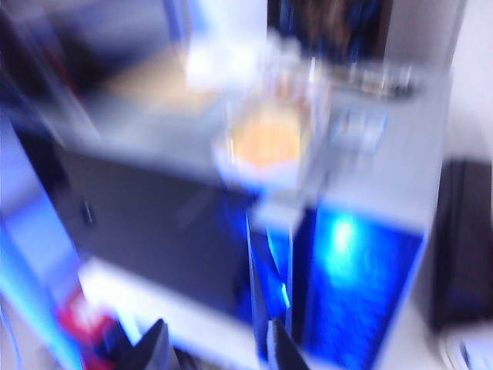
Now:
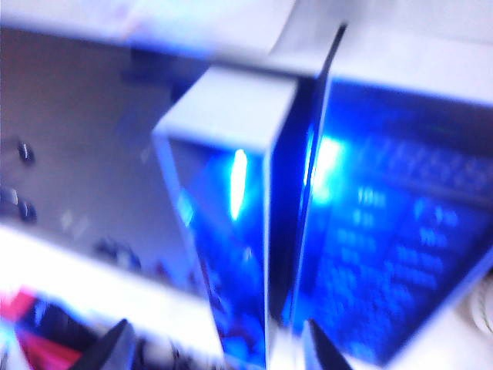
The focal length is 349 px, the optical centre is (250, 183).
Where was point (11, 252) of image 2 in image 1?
[102, 284]
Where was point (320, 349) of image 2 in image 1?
on the gripper
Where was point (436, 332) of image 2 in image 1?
out of view
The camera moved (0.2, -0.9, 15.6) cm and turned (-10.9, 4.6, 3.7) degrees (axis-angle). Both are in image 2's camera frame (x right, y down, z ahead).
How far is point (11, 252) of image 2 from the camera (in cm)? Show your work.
Same point in image 1: (102, 284)
Lens distortion: small
With the camera's turn undone = (102, 284) rotated by (10.9, -4.6, -3.7) degrees = (79, 227)
Shift in x = 79 - 11 = 68 px
Pixels from centre = 79 - 250 = -171 px
Depth = (focal length * move right - pixels from centre * move ahead) / shift = (349 * 0.2 - (-171) * 15.6) / 68 = (69.8 - (-2667.6)) / 68 = 2737.4 / 68 = 40.3 cm
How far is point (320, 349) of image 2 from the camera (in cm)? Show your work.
Same point in image 1: it moves with the camera, so can't triangulate
Estimated depth ~ 8.4 cm
